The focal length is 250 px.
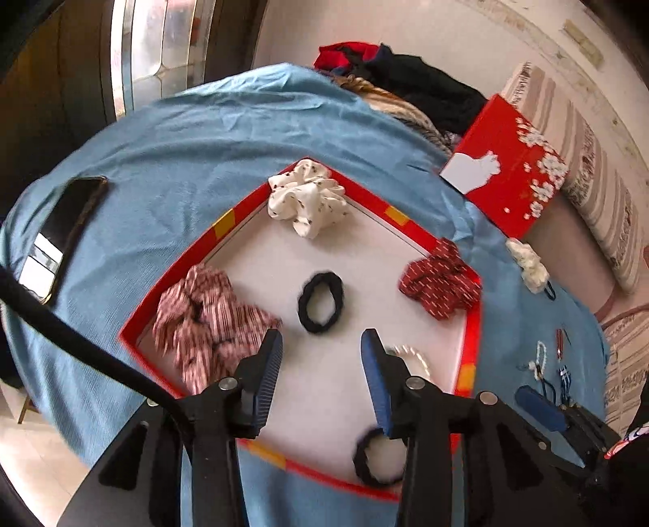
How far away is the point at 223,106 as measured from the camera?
0.342 m

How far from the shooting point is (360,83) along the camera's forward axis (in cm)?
48.6

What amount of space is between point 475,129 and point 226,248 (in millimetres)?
482

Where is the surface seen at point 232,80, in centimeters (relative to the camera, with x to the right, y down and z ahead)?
(-19.8, -41.9, 40.1)

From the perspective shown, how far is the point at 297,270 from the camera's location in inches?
8.58

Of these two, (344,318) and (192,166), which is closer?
(344,318)

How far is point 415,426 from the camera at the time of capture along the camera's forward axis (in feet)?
0.197

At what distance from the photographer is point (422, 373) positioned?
0.660 feet

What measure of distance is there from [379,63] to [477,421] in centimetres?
78.3

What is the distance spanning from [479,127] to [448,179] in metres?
0.133

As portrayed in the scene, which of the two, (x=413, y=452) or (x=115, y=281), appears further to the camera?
(x=115, y=281)

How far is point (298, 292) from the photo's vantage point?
20.7 centimetres

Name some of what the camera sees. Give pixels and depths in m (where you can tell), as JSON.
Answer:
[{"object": "red-rimmed white tray", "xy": [472, 324], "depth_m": 0.235}, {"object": "white scrunchie", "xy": [308, 200], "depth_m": 0.198}, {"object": "pink striped scrunchie", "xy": [207, 316], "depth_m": 0.148}, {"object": "black hair tie", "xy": [321, 301]}, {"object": "dark red scrunchie", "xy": [441, 281], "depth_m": 0.228}, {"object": "phone", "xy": [65, 234]}]

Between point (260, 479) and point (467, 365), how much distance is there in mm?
208

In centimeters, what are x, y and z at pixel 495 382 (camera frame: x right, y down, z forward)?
(21.4, 13.8, 23.0)

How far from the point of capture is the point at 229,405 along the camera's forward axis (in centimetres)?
6.6

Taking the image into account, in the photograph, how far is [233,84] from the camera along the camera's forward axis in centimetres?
39.2

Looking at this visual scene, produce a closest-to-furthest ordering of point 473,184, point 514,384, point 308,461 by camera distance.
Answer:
point 308,461, point 514,384, point 473,184
